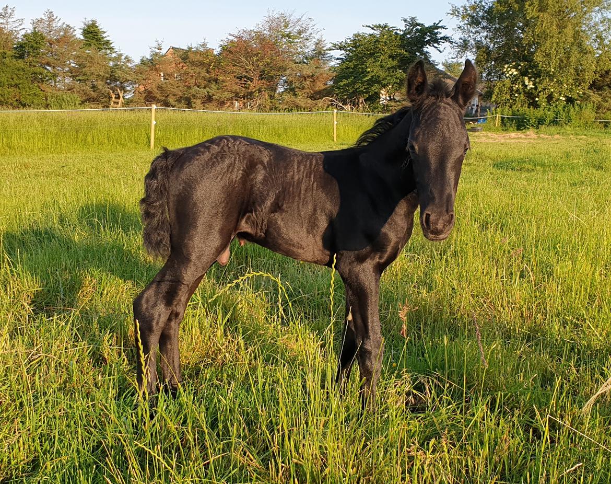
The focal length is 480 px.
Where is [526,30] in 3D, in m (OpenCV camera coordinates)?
(15.40, -14.74, 33.53)

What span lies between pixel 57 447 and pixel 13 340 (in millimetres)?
1173

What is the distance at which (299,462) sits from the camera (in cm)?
192

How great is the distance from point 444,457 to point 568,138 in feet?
78.9

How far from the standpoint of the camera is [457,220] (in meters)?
6.00

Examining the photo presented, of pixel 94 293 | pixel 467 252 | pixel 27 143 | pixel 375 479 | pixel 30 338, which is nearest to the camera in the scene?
pixel 375 479

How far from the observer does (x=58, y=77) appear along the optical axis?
35.9 meters

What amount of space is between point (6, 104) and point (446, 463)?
117 ft

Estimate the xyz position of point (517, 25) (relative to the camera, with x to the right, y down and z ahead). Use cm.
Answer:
(1529, -1555, 3469)

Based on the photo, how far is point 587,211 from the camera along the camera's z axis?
6.21 m

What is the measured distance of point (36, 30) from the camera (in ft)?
115

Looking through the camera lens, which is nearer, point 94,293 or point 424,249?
point 94,293

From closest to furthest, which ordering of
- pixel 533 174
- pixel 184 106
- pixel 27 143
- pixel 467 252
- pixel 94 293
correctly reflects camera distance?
pixel 94 293 → pixel 467 252 → pixel 533 174 → pixel 27 143 → pixel 184 106

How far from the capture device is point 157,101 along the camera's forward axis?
1465 inches

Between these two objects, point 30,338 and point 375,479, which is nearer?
point 375,479

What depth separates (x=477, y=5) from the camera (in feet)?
122

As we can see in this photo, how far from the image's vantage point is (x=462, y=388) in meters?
2.65

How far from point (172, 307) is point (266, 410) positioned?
99 centimetres

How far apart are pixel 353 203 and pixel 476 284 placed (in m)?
1.76

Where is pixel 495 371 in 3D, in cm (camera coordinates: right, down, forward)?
(112, 76, 284)

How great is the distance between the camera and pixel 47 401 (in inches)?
97.3

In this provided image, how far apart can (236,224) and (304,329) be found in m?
0.92

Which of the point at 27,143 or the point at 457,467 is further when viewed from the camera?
the point at 27,143
